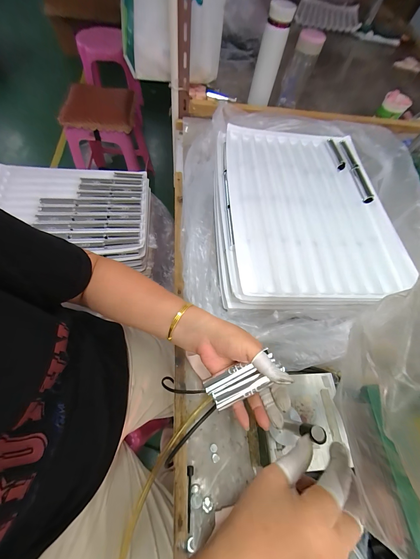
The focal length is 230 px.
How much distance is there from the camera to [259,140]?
1.760 feet

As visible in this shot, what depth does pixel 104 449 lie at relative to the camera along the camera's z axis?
318mm

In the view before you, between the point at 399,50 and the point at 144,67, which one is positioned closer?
the point at 144,67

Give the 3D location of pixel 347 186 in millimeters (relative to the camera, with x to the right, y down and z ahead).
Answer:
(301, -203, 492)

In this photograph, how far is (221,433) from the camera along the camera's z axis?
35.8cm

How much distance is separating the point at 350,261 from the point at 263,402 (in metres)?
0.300

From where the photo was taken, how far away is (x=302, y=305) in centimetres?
38.4

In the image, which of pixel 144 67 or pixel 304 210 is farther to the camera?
pixel 144 67

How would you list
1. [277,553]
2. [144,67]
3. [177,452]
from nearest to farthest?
[277,553] < [177,452] < [144,67]

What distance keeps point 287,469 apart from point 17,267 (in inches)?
12.36

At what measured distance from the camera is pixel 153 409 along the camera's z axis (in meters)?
0.458

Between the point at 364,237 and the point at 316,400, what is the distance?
0.310 metres

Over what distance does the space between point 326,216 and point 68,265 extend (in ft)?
1.501

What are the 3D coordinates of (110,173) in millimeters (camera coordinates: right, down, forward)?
(-320, -341, 725)

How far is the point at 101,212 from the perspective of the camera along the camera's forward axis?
0.644m

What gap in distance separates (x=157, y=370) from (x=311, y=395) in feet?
0.964

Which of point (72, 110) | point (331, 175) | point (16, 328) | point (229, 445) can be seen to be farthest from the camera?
point (72, 110)

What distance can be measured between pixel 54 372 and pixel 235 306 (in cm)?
26.2

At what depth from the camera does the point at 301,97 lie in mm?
729

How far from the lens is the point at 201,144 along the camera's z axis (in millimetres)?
622

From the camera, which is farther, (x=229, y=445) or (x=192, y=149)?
(x=192, y=149)

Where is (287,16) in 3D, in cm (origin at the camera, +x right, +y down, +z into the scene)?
(20.4, -69.6, 59.8)

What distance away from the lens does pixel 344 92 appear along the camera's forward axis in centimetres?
95.1
